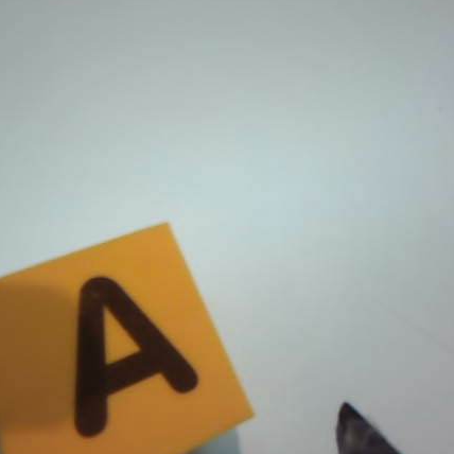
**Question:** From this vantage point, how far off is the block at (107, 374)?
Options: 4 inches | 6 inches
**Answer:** 4 inches

